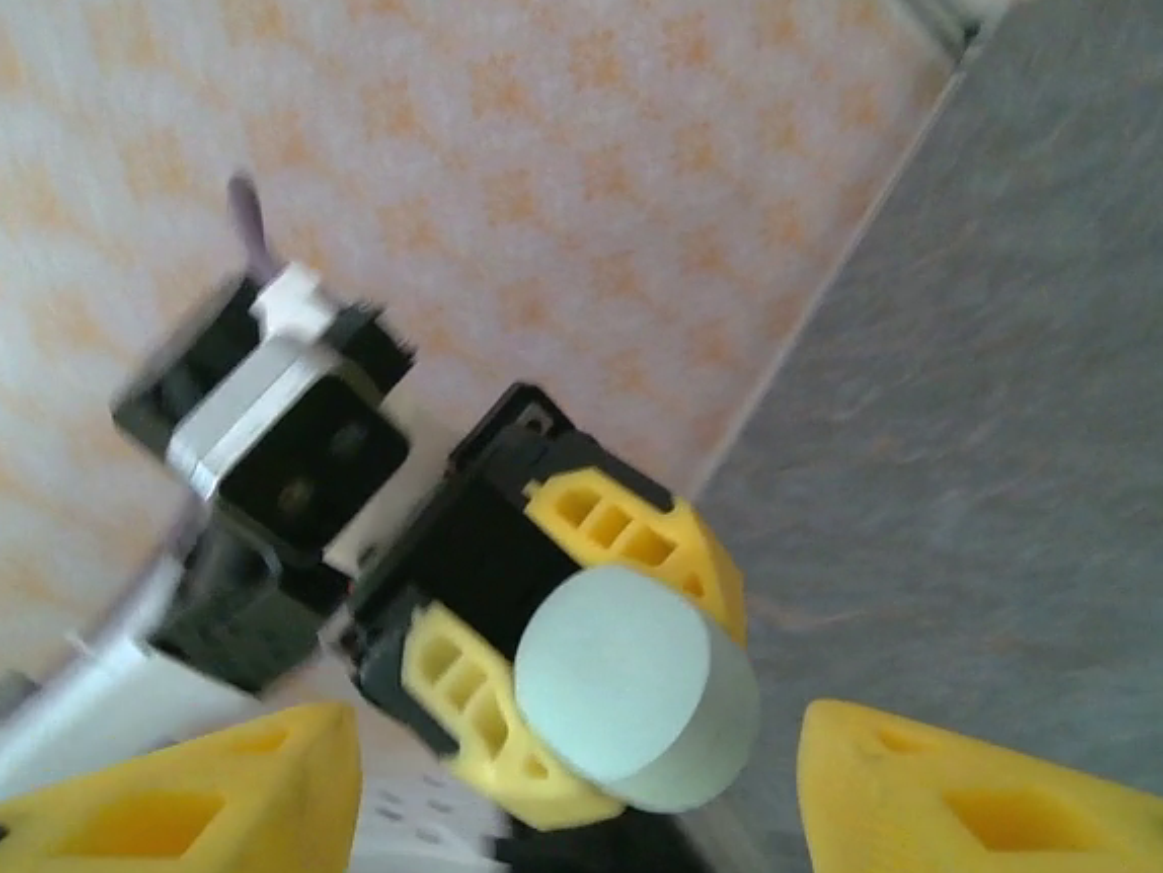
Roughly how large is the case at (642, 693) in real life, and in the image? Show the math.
Actual span ≈ 5.7 cm
Opposite edges: (536, 609), (741, 773)
Apparent span = √((741 - 536)² + (773 - 609)²) = 263 px
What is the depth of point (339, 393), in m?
0.180
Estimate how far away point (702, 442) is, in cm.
83.7
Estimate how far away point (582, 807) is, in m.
0.165
